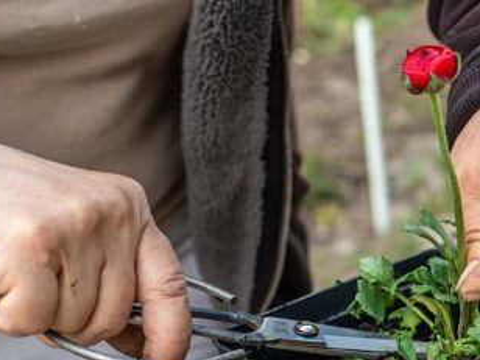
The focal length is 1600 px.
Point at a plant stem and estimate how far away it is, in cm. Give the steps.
Position in the image: (457, 209)
Opposite edges: (435, 94), (463, 334)
Apparent size = sqrt((463 - 435)^2 + (334 - 94)^2) = 242 px
True size: about 11.5 cm
Distance = focal length * true size / apparent size = 1600 * 11.5 / 242 = 76.0 cm
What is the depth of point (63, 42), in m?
0.889
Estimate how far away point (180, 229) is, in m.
1.049
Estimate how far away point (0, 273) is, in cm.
67.9
